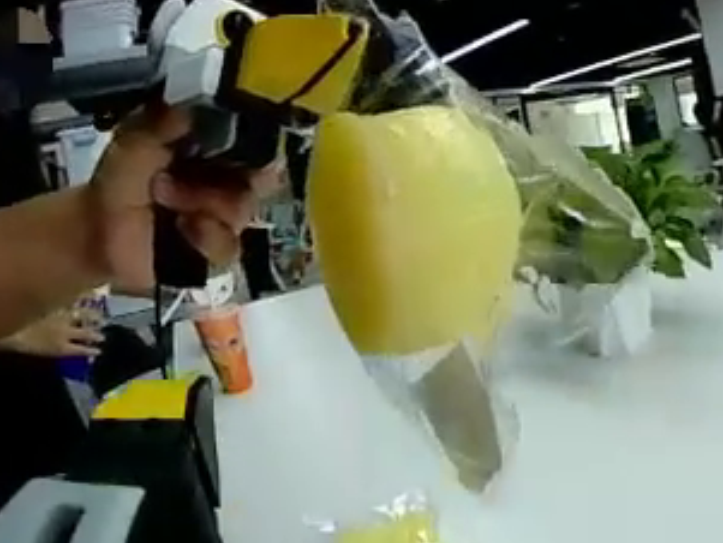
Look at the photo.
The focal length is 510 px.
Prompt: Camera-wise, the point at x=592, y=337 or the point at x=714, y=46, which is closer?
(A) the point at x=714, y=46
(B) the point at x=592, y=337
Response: (B)

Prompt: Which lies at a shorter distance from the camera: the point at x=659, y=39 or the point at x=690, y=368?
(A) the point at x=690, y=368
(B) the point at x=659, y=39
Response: (A)

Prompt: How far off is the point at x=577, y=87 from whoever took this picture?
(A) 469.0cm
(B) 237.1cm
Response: (A)

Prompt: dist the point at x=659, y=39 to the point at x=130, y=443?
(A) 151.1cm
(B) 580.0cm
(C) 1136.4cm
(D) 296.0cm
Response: (B)

